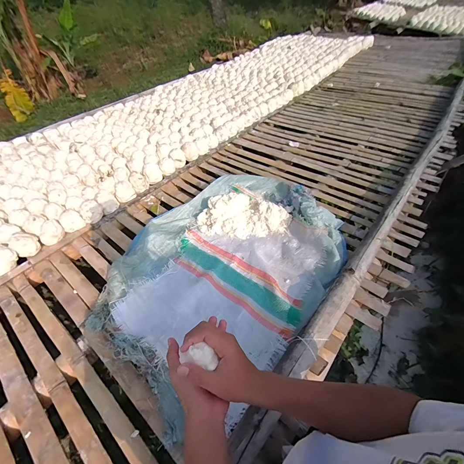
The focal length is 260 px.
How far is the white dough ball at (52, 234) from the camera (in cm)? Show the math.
Edges: (52, 219), (52, 245)
Physical size ≈ 10.1 cm
Size in pixels = 245 - 219 = 26 px
Depth = focal length × physical size / size in pixels = 260 × 10.1 / 26 = 101.0 cm
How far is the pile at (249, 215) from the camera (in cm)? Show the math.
Edges: (198, 214), (289, 224)
Physical size ≈ 36.5 cm
Size in pixels = √((289 - 198)² + (224 - 214)²) = 92 px
Depth = focal length × physical size / size in pixels = 260 × 36.5 / 92 = 103.2 cm
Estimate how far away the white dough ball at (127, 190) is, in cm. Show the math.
Edges: (119, 182), (128, 201)
Physical size ≈ 9.9 cm
Size in pixels = √((128 - 119)² + (201 - 182)²) = 21 px
Depth = focal length × physical size / size in pixels = 260 × 9.9 / 21 = 122.6 cm
